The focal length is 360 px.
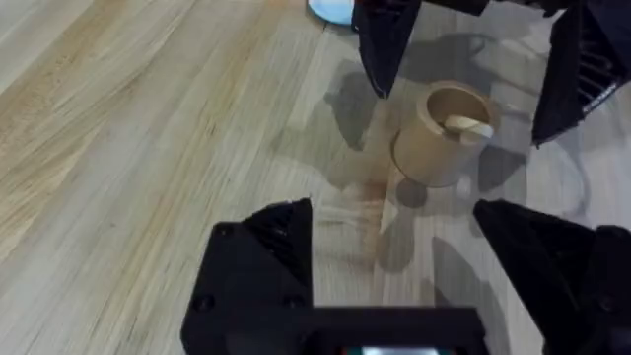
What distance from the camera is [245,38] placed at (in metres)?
0.352

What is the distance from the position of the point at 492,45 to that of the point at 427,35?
2.76 inches

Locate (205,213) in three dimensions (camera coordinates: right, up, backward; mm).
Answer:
(-76, -23, -255)

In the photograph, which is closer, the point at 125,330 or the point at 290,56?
the point at 125,330

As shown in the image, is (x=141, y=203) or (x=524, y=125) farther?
(x=524, y=125)

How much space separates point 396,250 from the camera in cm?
25.3

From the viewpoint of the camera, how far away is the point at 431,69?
353 mm

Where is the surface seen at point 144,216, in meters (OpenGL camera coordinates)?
(-0.117, -0.025, -0.249)

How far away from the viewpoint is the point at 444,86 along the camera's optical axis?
25.9 cm

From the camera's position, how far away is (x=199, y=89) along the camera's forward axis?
0.313 meters

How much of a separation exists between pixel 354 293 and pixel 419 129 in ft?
0.393

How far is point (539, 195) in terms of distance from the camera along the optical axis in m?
0.288

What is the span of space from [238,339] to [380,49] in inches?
7.57

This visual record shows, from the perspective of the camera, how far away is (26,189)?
0.827 feet

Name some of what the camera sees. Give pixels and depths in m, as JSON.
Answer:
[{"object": "cup", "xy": [445, 138], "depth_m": 0.237}]

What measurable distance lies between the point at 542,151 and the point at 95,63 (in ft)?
1.314

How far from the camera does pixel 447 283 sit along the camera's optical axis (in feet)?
0.800
